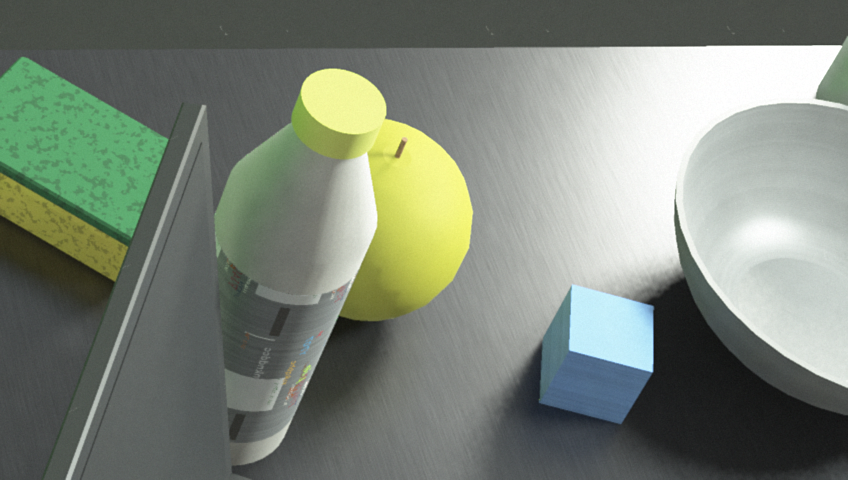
Please tell me the depth of the sponge seen at (72, 166) as seen from the camera.
[a] 68.5 cm
[b] 96.7 cm
b
Which one's further back, the bottle seen at (292, 252) or the block seen at (597, 354)?
[a] the block
[b] the bottle
a
Measure the straight-line distance from the bottle seen at (292, 252) to the block seen at (597, 354).
[a] 18.4 cm
[b] 8.9 cm
a
I'd like the distance from the camera to the surface at (88, 202).
[a] 95.7 cm
[b] 158.1 cm
[c] 57.9 cm
[d] 35.1 cm
a
what depth is the surface at (740, 259) at
[a] 199.6 cm
[b] 108.6 cm
[c] 367.0 cm
[d] 674.6 cm
b
ok so the surface at (533, 332) and the surface at (795, 34), which one is further away from the camera in this shot
[a] the surface at (795, 34)
[b] the surface at (533, 332)
a
Could you estimate how far the surface at (618, 459) is from the camera?
[a] 13.8 cm
[b] 51.4 cm
[c] 99.3 cm
[d] 26.6 cm
c
